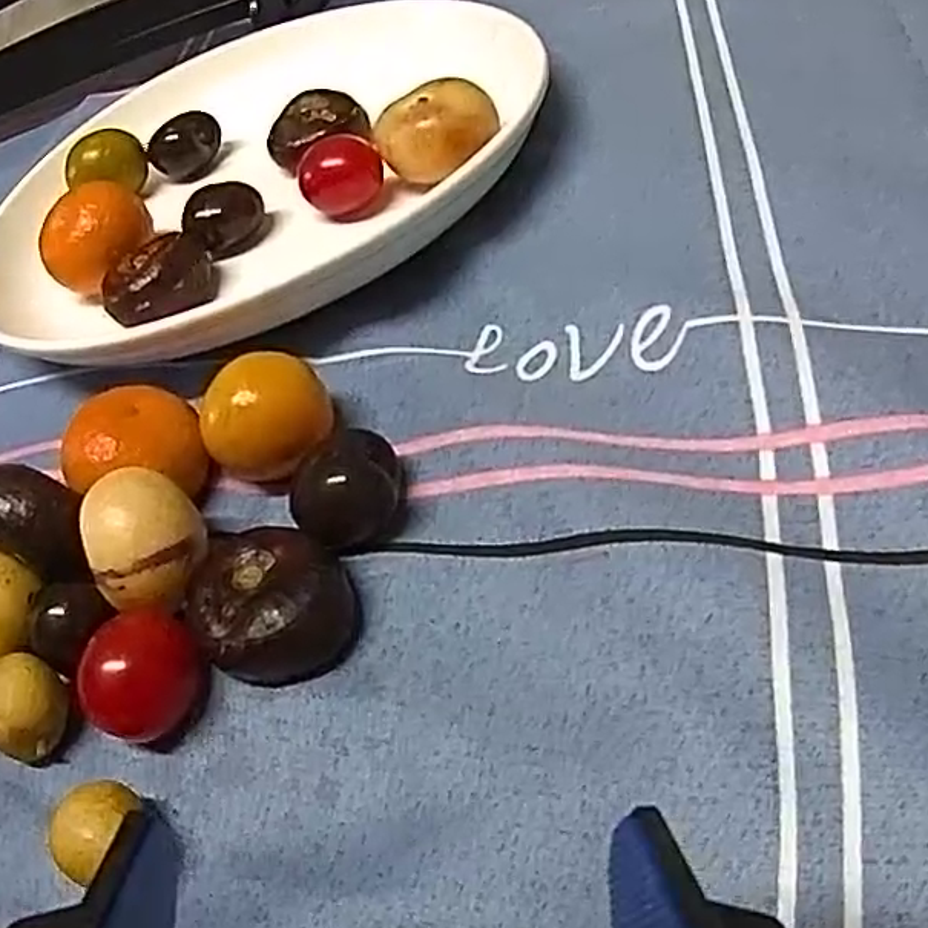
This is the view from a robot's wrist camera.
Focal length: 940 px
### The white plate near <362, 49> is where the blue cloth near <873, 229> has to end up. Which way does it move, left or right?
Left.

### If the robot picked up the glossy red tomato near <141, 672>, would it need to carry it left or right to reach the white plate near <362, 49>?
Right.

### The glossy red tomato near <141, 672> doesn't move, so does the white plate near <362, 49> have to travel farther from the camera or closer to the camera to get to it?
Closer.

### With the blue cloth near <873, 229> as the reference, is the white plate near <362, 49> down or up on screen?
Up.

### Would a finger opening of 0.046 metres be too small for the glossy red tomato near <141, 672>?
No.

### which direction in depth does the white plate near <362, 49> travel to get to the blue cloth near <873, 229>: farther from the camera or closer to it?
Closer.

